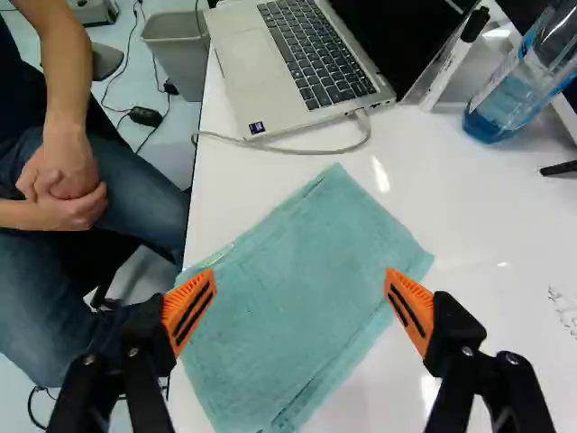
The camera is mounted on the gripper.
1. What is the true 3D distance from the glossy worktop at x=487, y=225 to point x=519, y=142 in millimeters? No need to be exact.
151
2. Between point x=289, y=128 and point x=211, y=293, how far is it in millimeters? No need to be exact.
220
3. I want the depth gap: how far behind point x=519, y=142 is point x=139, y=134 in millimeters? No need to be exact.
1005
